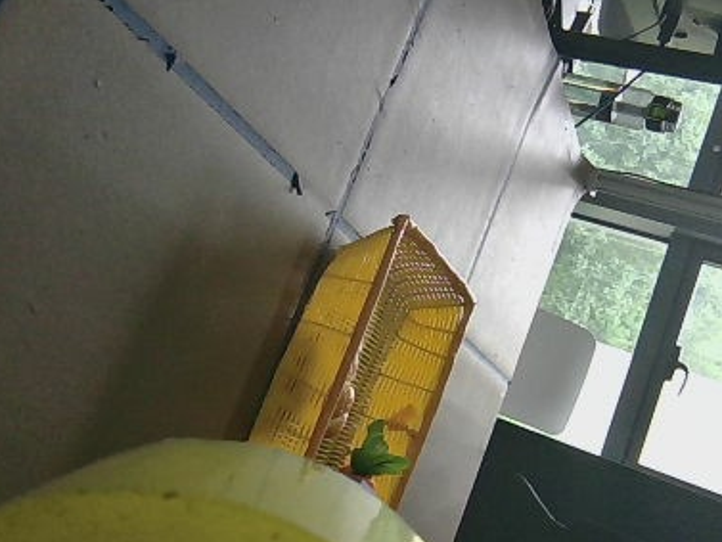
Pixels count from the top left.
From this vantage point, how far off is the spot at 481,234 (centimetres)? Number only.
115.3
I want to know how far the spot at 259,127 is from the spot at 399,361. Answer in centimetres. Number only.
40.6
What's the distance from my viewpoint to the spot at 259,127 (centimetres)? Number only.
64.0
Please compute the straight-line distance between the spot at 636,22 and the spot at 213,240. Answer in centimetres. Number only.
100.8
